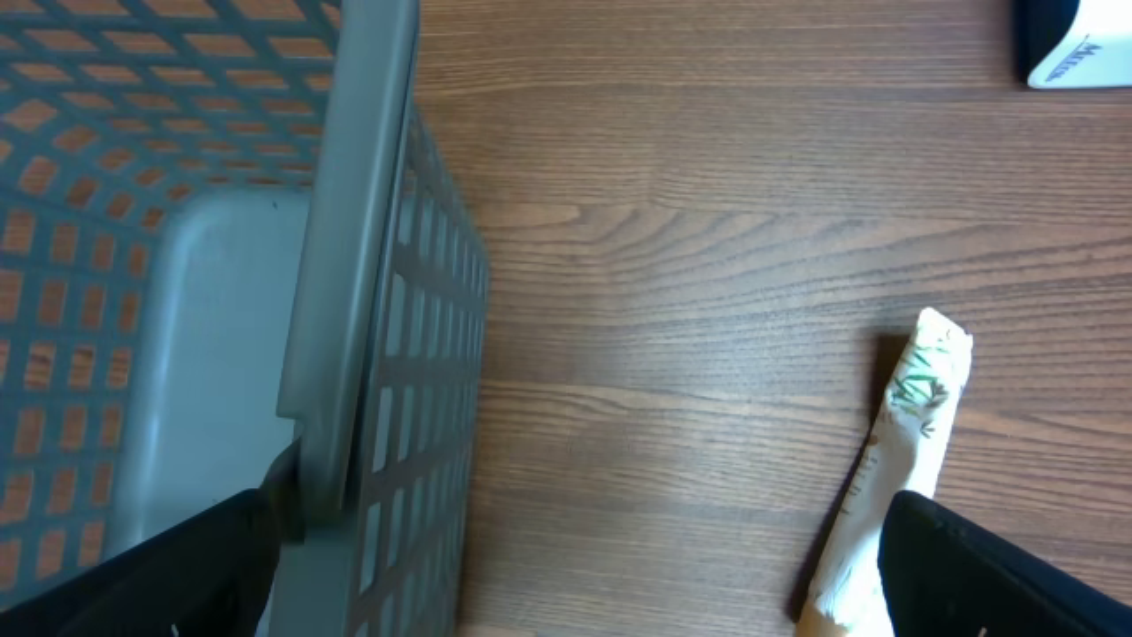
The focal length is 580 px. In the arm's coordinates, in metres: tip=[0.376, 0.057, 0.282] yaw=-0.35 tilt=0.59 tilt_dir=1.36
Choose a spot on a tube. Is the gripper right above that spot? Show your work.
Tube: pixel (906, 448)
Where the gripper would land: (606, 426)
Gap right in the image ≈ 0.174 m
Gap up in the image ≈ -0.009 m
Image right, in the arm's axes = (cos(yaw), sin(yaw)) = (cos(-0.35), sin(-0.35)) = (0.939, -0.343)
Image up, in the arm's axes = (-sin(yaw), cos(yaw)) = (0.343, 0.939)
Move = gap right × image right + gap up × image up = 0.174 × (0.939, -0.343) + (-0.009) × (0.343, 0.939) = (0.160, -0.068) m
Goal = tip + move = (0.376, 0.057) + (0.160, -0.068) = (0.536, -0.011) m
Distance to move = √(0.160² + (-0.068)²) = 0.174 m
Lined up (within 0.02 m)? 0.174 ≥ 0.02, so no
